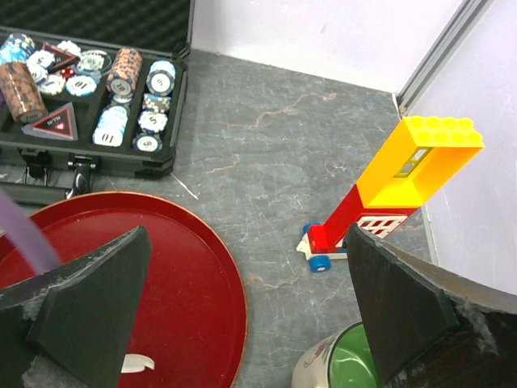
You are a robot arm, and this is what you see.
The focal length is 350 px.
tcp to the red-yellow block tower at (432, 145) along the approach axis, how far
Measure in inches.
~4.8 in
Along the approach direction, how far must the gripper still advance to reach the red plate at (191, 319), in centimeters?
~5.9 cm
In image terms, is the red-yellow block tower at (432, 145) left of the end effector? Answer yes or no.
no
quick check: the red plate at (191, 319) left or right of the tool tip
left
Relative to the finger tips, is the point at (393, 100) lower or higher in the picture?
higher
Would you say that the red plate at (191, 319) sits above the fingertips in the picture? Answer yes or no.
no
